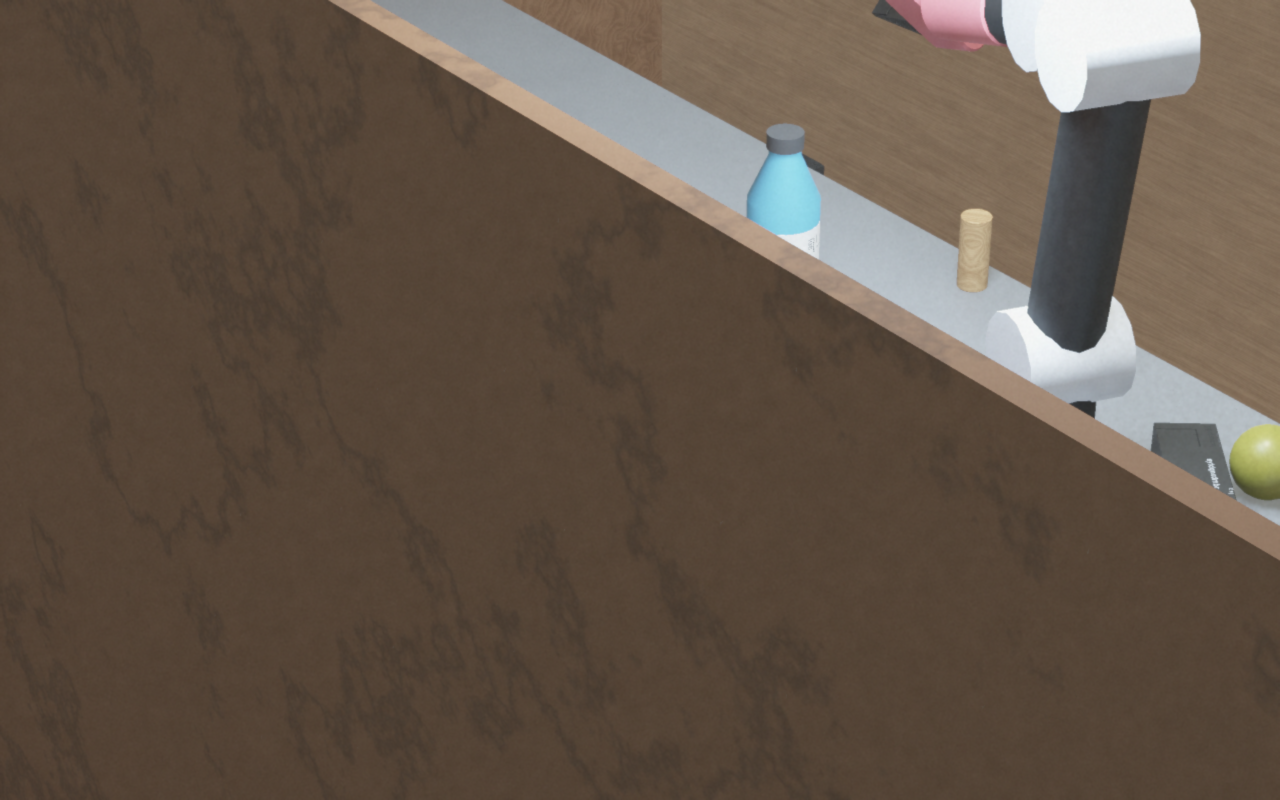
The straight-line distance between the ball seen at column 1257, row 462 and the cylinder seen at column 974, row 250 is 0.38 meters.
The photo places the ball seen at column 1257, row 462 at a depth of 2.04 meters.
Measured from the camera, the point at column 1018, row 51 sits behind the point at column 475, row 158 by 0.46 meters.
